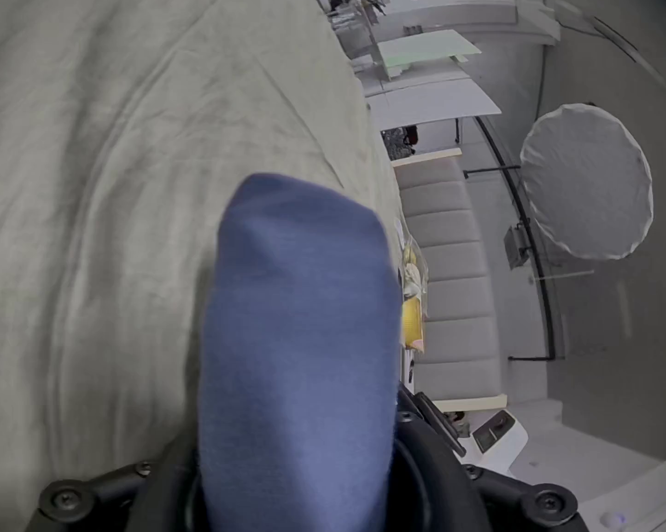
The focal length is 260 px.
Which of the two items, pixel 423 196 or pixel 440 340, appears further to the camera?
pixel 423 196

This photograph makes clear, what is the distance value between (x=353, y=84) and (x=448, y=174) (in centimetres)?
77.9

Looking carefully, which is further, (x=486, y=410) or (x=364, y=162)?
(x=486, y=410)

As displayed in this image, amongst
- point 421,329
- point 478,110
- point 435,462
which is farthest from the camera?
point 478,110

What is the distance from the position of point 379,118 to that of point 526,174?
2.04 metres

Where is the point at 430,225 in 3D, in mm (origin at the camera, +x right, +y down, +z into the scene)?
(438, -187, 1123)

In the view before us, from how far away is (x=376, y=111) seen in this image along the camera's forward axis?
2.86 meters

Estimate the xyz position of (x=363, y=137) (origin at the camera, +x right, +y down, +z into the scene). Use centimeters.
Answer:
(6.6, -26.9, 50.9)

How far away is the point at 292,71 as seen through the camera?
0.624 ft

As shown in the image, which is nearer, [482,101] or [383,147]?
[383,147]

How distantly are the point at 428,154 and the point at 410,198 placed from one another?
0.974 ft

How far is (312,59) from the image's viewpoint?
0.26m

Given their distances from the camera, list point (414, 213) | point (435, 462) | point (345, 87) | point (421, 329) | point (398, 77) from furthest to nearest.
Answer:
point (398, 77)
point (414, 213)
point (421, 329)
point (345, 87)
point (435, 462)

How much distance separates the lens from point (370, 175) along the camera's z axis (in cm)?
49.7

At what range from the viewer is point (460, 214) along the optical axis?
1090 mm

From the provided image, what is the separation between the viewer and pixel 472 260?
3.320 feet

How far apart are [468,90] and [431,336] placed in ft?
10.43

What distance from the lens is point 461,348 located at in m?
0.93

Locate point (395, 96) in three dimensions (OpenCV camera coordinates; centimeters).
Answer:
(83.4, -218.5, 290.2)

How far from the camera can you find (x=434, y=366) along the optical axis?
0.95 meters

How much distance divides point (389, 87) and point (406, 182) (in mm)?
2749

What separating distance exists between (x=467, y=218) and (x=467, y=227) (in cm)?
4.9

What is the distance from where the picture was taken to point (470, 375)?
2.909 feet
